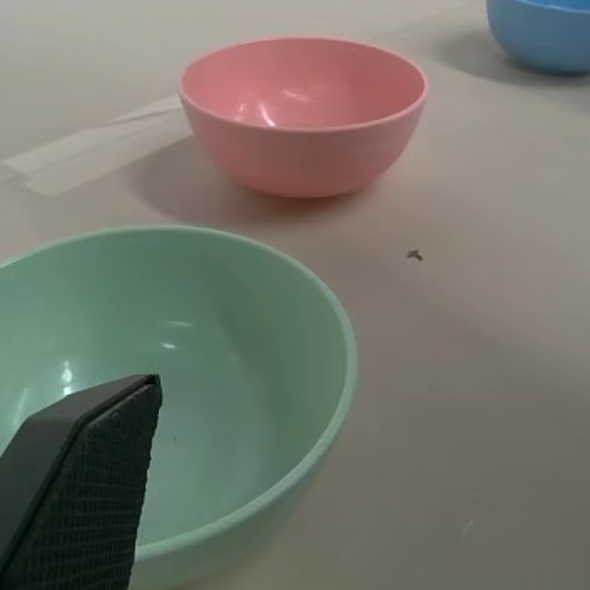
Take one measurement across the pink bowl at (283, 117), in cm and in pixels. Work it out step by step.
Physical size ≈ 11.5 cm
Edge pixels: (186, 117), (420, 117)
Apparent size = 420 - 186 = 234 px
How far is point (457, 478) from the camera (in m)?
0.213
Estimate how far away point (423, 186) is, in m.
0.349
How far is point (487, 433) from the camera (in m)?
0.227
